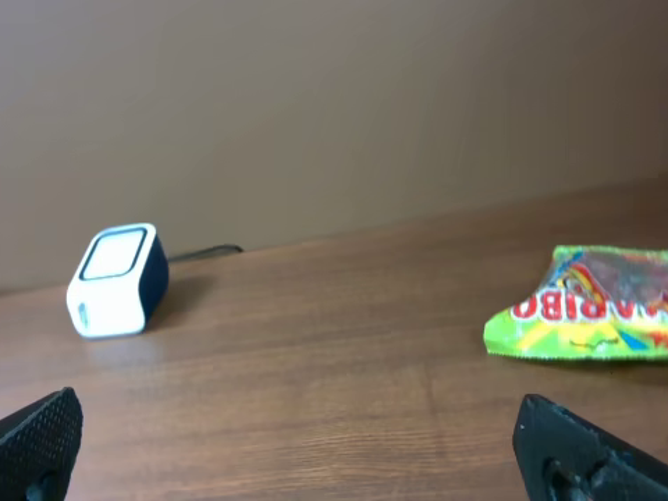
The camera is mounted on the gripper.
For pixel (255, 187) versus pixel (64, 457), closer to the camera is pixel (64, 457).
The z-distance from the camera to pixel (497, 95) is twenty-three inches.
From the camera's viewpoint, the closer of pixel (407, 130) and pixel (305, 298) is pixel (305, 298).
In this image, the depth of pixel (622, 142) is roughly twenty-four inches.
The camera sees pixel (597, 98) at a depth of twenty-three inches.
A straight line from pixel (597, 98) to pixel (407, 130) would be nine inches long.
